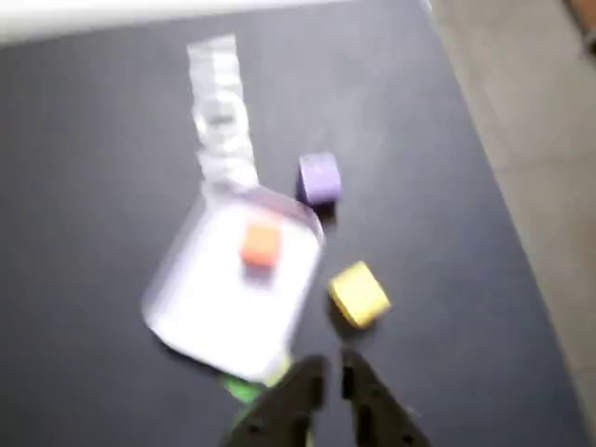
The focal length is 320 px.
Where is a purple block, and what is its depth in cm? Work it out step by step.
Position in the image: (319, 172)
Edge pixels: (302, 181), (339, 175)
Size in the image = √((339 − 302)² + (181 − 175)²) = 37 px
Real size ≈ 2.7 cm
Distance from the camera = focal length × real size ÷ size in the image = 320 × 2.7 ÷ 37 = 23.4 cm
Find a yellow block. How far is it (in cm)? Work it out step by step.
Position in the image: (360, 298)
Edge pixels: (343, 273), (374, 318)
Size in the image = √((374 − 343)² + (318 − 273)²) = 55 px
Real size ≈ 3.4 cm
Distance from the camera = focal length × real size ÷ size in the image = 320 × 3.4 ÷ 55 = 19.8 cm
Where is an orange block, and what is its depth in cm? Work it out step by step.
Position in the image: (264, 237)
Edge pixels: (258, 266), (264, 224)
Size in the image = √((264 − 258)² + (266 − 224)²) = 42 px
Real size ≈ 2.7 cm
Distance from the camera = focal length × real size ÷ size in the image = 320 × 2.7 ÷ 42 = 20.6 cm
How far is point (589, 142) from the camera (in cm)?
100.4
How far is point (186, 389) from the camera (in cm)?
19.5
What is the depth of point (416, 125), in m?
0.25
